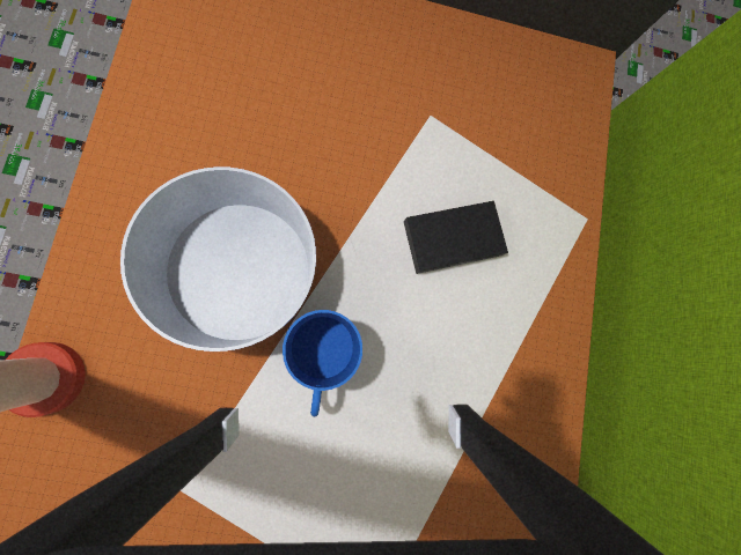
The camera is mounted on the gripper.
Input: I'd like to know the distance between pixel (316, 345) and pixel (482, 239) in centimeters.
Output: 28.0 centimeters
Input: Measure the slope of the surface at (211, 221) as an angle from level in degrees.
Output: 0 degrees
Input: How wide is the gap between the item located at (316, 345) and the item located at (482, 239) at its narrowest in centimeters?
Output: 12.6 centimeters
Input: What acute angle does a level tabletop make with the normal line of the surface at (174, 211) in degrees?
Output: 4 degrees
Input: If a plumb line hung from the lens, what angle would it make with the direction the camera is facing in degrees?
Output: 11 degrees
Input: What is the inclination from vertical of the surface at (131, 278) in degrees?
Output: 5 degrees
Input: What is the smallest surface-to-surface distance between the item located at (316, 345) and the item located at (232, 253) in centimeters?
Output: 0.5 centimeters
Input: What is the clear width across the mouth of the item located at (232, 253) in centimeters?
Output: 20.5 centimeters
